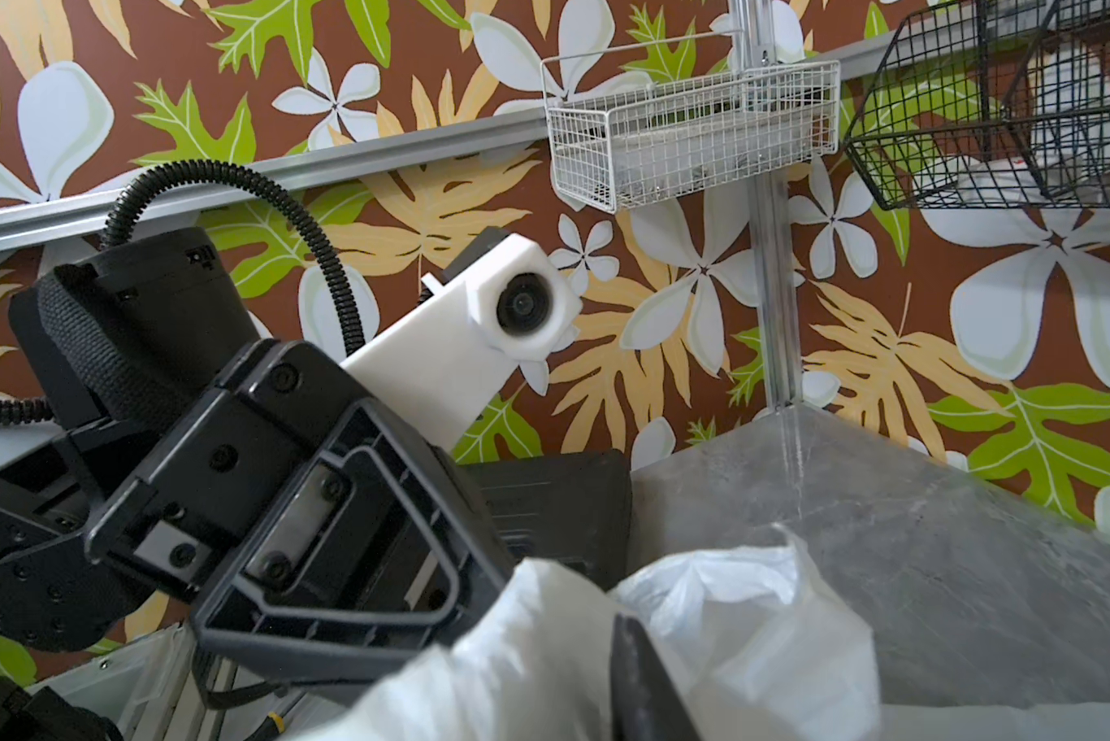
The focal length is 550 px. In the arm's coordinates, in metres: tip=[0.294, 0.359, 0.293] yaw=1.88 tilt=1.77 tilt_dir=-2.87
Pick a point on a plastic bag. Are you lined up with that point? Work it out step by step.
Plastic bag: at (475, 738)
Where the gripper would land, going straight down: (559, 648)
Offset right in the picture ≈ -0.008 m
Offset up in the picture ≈ -0.026 m
Picture right, in the arm's axes = (cos(yaw), sin(yaw)) = (cos(1.88), sin(1.88)) = (-0.304, 0.953)
Picture up, in the arm's axes = (-sin(yaw), cos(yaw)) = (-0.953, -0.304)
Move = offset right · picture right + offset up · picture up = -0.008 · (-0.304, 0.953) + (-0.026) · (-0.953, -0.304) = (0.027, 0.000) m
Goal = tip + move = (0.294, 0.359) + (0.027, 0.000) = (0.321, 0.359) m
Distance to move = √(0.027² + 0.000²) = 0.027 m
Lined up (within 0.02 m)? 0.027 ≥ 0.02, so no
